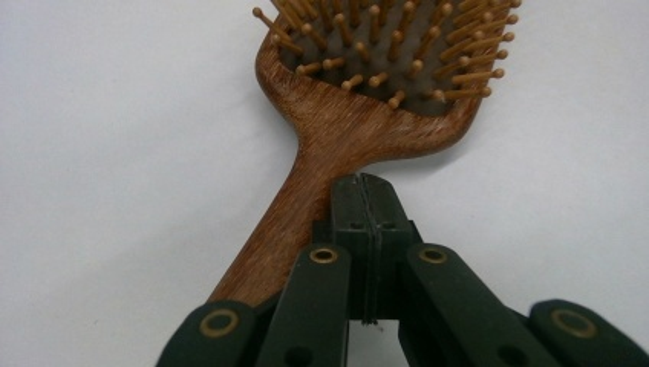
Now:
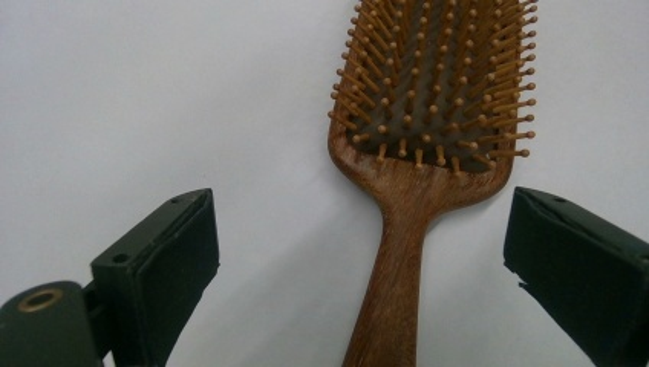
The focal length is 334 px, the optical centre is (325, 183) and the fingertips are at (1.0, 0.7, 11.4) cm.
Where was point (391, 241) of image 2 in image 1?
[297, 176]
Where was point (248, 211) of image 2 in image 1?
[152, 127]
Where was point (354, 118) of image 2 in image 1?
[291, 31]
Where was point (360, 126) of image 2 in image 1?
[295, 38]
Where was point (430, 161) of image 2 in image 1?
[371, 92]
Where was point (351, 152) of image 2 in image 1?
[278, 68]
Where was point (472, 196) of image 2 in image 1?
[413, 143]
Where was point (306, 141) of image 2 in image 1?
[242, 63]
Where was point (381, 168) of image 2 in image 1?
[309, 93]
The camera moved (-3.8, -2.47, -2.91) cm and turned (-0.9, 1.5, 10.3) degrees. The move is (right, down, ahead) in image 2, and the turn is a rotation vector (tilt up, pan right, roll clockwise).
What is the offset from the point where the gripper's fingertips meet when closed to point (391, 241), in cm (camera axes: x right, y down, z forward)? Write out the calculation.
Match in image 1: (297, 176)
Lens distortion: small
Without the rotation = (297, 176) rotated by (0.9, -1.5, -10.3) degrees = (287, 177)
Parallax in x = 287 − 391 = -104 px
Pixels from centre = 287 − 325 = -38 px
Depth = (focal length × move right − pixels from centre × move ahead) ÷ parallax = (334 × (-3.8) − (-38) × (-2.91)) ÷ (-104) = (-1269.2 − 110.58) ÷ (-104) = -1379.78 ÷ (-104) = 13.3 cm
Right of the camera = (x − centre x) × depth ÷ focal length = (391 − 325) × 13.3 ÷ 334 = 2.6 cm
Down from the camera = (y − centre y) × depth ÷ focal length = (241 − 183) × 13.3 ÷ 334 = 2.3 cm
Offset = (right, down, depth) − fingertips = (2.6, 2.3, 13.3) − (1.0, 0.7, 11.4) = (1.6, 1.6, 1.9) cm
Would the fingertips close on that exact spot? no
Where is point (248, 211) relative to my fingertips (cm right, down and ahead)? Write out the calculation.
Match in image 1: (152, 127)
Lens distortion: small
Without the rotation = (152, 127) rotated by (0.9, -1.5, -10.3) degrees = (133, 154)
Parallax in x = 133 − 248 = -115 px
Pixels from centre = 133 − 325 = -192 px
Depth = (focal length × move right − pixels from centre × move ahead) ÷ parallax = (334 × (-3.8) − (-192) × (-2.91)) ÷ (-115) = (-1269.2 − 558.72) ÷ (-115) = -1827.92 ÷ (-115) = 15.9 cm
Right of the camera = (x − centre x) × depth ÷ focal length = (248 − 325) × 15.9 ÷ 334 = -3.7 cm
Down from the camera = (y − centre y) × depth ÷ focal length = (211 − 183) × 15.9 ÷ 334 = 1.3 cm
Offset = (right, down, depth) − fingertips = (-3.7, 1.3, 15.9) − (1.0, 0.7, 11.4) = (-4.7, 0.6, 4.5) cm
Would the fingertips close on that exact spot? no
